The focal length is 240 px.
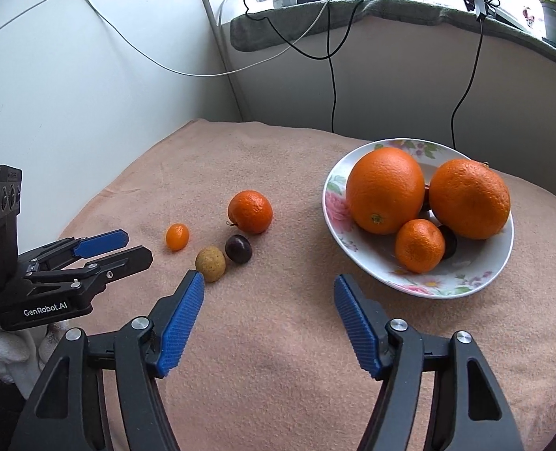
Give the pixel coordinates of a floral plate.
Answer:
(474, 275)

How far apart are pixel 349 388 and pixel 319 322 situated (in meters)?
0.054

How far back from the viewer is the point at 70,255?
0.538 ft

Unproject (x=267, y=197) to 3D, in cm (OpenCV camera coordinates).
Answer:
(-1.1, -3.0, 25.7)

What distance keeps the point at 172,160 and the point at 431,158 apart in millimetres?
370

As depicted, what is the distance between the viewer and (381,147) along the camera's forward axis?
0.229 meters

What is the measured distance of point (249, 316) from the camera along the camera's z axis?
17.3 cm

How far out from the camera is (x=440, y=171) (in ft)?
0.497

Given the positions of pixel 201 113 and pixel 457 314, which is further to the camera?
pixel 201 113

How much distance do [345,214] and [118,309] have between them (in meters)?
0.230

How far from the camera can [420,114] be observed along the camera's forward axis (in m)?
0.329

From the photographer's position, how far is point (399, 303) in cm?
15.4

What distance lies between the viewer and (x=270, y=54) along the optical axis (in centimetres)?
39.8

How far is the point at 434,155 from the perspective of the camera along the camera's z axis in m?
0.210

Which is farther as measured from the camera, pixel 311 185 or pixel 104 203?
pixel 104 203

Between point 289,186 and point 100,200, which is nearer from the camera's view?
point 289,186

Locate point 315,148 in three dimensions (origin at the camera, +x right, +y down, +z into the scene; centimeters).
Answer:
(4.8, -9.7, 29.5)

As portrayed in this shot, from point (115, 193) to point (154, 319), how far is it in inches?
14.12
